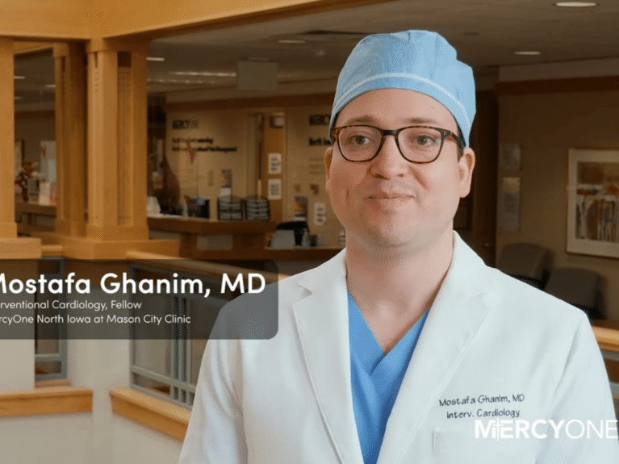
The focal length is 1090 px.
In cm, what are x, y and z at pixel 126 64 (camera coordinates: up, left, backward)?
(113, 124, -737)

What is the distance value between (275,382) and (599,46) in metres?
7.40

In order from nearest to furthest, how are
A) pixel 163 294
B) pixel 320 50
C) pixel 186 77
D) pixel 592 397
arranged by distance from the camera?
pixel 592 397, pixel 163 294, pixel 320 50, pixel 186 77

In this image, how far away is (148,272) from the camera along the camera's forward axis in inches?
265

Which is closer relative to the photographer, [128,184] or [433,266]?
[433,266]

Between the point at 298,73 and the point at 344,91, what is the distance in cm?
1036

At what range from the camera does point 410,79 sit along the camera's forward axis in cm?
135

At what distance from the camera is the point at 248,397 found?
1424mm

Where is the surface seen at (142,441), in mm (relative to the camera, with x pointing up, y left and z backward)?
(-1196, 952, -6203)

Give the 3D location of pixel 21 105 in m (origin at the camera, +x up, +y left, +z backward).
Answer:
(2.36, 5.37, -20.29)

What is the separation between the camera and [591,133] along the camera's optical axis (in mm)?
9767

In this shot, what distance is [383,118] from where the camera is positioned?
1.35m

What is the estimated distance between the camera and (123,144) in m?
7.34

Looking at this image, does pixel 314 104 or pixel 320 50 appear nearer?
pixel 320 50

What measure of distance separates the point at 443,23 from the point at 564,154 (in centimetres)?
382

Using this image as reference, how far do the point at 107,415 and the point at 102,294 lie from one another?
774 millimetres

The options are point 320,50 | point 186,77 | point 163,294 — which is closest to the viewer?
point 163,294

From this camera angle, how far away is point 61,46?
7835 mm

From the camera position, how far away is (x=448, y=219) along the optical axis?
1.36 m

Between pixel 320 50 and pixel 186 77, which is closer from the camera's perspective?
pixel 320 50

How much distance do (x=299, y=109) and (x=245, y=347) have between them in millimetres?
12665

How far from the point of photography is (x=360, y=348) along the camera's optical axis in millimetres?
1408

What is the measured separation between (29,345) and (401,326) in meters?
5.66
